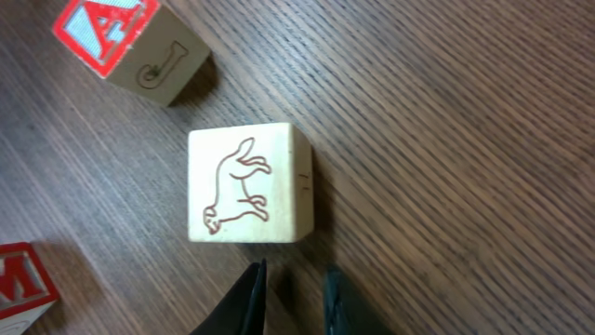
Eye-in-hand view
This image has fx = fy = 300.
[request] Depth of the spot at 154,142 minus depth of the spot at 550,264? Report lengths in cm.
[reply] 3.3
[request] Between the spot at 47,247 and the spot at 257,248, which is further from where the shot was taken?
[reply] spot at 47,247
[request] Find the depth of the spot at 53,133. Report lengths in cm.
[reply] 13.1
[request] how far between the spot at 154,142 and the spot at 53,133
Report lengths in cm.
[reply] 5.2
[request] How far would I have to move to get from the spot at 274,47 to the spot at 550,264 in a straight line? Report lengths in cm.
[reply] 11.1
[request] depth from camera for the spot at 274,47
Report lengths in cm.
[reply] 11.1
[request] In three-dimensional space, how far apart are the spot at 100,105 and the spot at 47,247? Report lengths in cm.
[reply] 6.4
